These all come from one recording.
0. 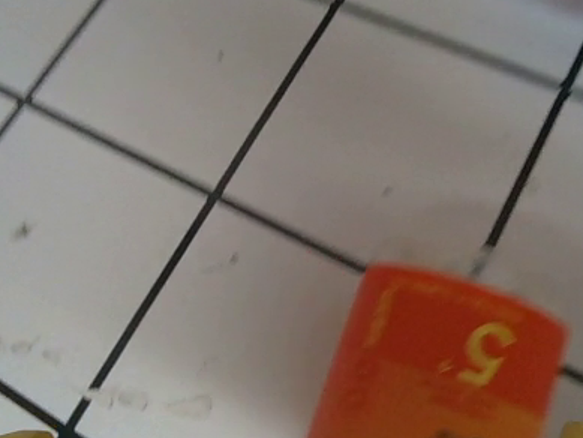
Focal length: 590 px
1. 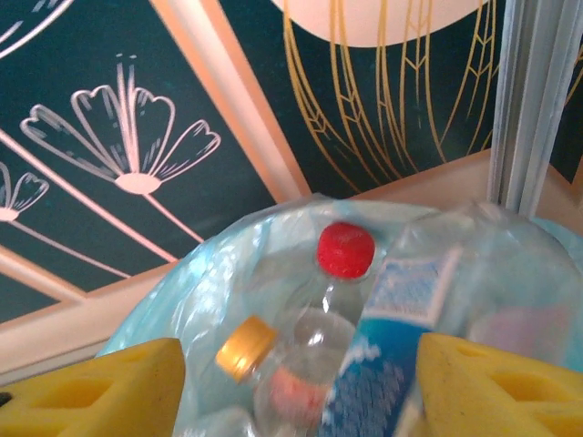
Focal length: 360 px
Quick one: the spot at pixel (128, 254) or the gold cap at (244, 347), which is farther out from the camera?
spot at pixel (128, 254)
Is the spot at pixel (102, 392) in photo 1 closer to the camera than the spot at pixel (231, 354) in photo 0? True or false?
True
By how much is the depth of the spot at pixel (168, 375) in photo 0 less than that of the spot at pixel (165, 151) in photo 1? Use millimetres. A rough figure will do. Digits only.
141
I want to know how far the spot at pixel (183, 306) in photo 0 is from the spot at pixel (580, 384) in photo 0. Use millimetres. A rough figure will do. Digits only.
137
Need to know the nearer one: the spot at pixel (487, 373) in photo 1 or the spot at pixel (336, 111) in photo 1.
spot at pixel (487, 373) in photo 1
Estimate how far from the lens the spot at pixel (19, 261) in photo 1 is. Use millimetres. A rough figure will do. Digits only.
435
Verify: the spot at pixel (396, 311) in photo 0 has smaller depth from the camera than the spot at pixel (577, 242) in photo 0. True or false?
True
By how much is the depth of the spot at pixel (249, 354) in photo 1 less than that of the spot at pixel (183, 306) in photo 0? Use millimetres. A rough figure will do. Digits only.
46
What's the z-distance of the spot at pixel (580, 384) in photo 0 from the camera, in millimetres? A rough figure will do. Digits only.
189
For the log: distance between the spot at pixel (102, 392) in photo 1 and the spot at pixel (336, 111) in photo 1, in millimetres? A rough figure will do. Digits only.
315
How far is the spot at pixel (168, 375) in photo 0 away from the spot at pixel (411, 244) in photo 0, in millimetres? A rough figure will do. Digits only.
98
